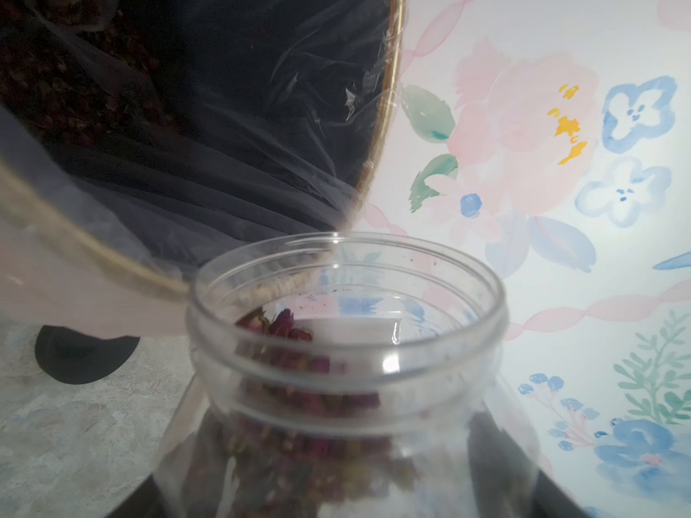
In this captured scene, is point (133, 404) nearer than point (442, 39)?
No

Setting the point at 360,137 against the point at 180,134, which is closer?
the point at 360,137

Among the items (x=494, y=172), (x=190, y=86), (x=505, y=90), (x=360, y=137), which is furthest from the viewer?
(x=494, y=172)

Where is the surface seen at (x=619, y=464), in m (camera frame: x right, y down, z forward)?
(0.411, 0.287, 0.423)

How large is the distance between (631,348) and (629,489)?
251 mm

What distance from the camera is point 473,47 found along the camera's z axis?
0.972 ft

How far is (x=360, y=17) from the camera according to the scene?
0.171 metres

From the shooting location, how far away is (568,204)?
319 millimetres

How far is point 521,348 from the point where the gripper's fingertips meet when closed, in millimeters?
416

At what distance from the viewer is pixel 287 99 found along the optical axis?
0.695ft

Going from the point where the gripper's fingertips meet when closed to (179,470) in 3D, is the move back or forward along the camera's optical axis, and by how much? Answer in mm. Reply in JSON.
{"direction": "back", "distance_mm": 25}

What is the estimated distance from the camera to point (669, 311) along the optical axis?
32.0 cm

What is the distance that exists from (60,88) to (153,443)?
41.6 cm

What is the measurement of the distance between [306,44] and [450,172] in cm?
23.1

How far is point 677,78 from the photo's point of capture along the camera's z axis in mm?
246

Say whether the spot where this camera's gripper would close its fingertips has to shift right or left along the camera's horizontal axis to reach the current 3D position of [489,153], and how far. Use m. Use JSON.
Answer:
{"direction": "right", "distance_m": 0.164}

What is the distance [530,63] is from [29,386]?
557mm

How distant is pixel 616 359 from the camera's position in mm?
366

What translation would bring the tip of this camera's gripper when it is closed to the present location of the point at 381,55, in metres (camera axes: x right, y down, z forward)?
(0.020, -0.169, 0.084)

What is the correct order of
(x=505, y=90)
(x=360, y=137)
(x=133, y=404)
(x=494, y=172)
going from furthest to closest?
(x=133, y=404), (x=494, y=172), (x=505, y=90), (x=360, y=137)

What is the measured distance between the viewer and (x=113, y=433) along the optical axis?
1.177ft

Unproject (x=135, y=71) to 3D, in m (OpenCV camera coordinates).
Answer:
(-0.170, -0.142, 0.240)

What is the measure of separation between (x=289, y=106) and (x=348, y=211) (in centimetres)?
8.5

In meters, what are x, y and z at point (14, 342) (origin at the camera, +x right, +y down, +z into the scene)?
(-0.286, 0.068, 0.257)

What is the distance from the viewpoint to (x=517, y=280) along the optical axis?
37.9 cm

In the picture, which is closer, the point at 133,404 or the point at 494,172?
the point at 494,172

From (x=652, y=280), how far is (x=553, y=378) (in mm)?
176
